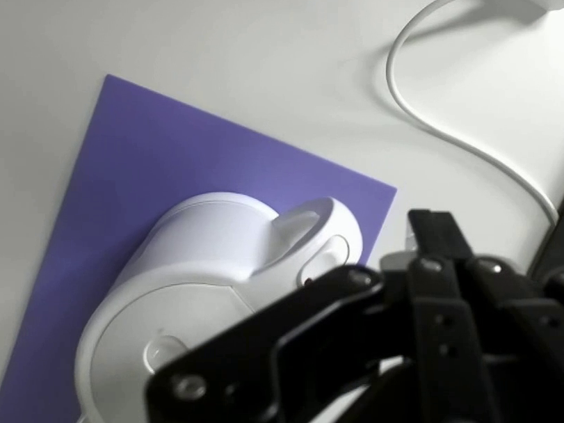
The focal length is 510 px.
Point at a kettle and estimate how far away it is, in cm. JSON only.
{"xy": [170, 325], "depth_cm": 26.3}
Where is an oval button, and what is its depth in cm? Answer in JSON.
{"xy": [327, 255], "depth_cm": 28.3}
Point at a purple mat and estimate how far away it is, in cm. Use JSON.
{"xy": [129, 137], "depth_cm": 41.6}
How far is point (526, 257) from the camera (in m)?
0.481
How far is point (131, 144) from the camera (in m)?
0.417
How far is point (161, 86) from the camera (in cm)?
41.3
